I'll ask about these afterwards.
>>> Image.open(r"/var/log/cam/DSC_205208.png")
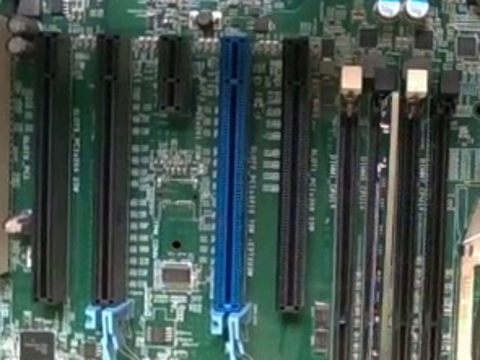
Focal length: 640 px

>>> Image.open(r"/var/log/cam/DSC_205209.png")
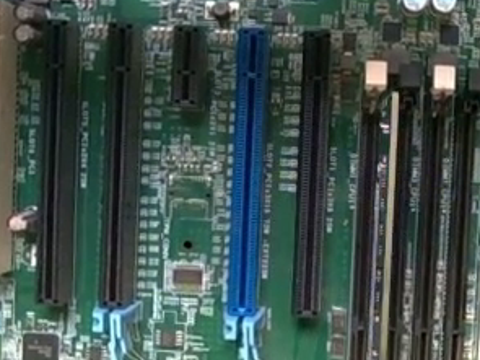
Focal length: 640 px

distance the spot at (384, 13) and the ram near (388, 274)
0.085 metres.
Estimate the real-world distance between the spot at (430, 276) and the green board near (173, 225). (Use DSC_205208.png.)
0.090 metres.
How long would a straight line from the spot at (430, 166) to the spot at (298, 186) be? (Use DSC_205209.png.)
0.043 metres.
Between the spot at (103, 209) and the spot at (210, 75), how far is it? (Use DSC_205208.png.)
0.058 metres.
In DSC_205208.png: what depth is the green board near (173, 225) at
0.225 metres.
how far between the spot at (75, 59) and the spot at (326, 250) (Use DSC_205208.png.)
0.107 metres.
